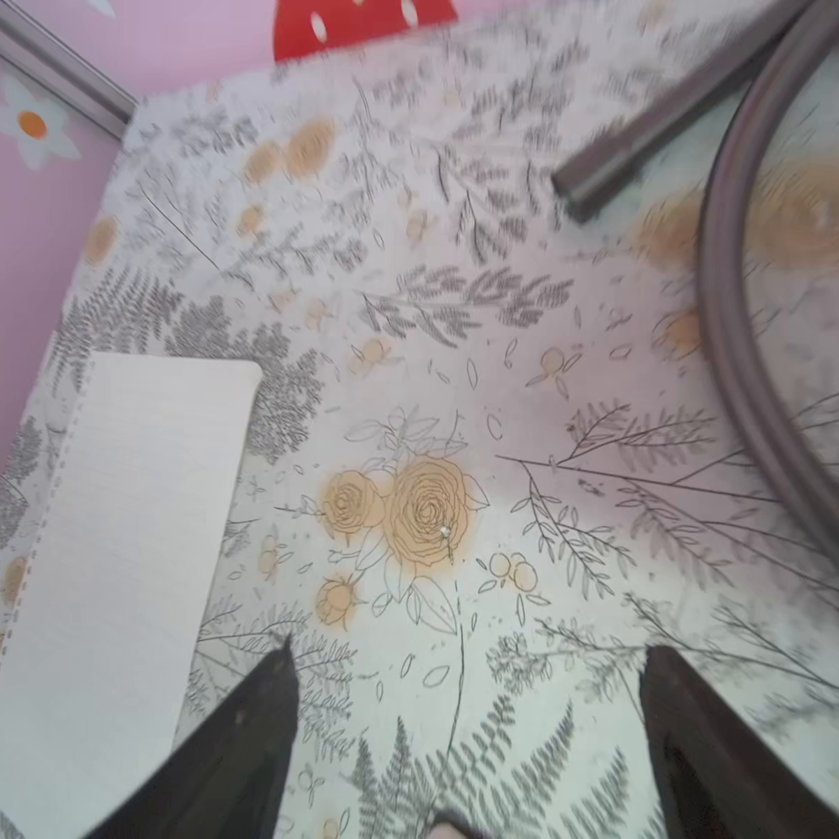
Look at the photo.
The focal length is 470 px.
Measured sideways from the fingers, the position of the whitish notebook at (104, 624) is 201 millimetres left.
From where the picture was taken, the whitish notebook at (104, 624) is about 256 millimetres away.
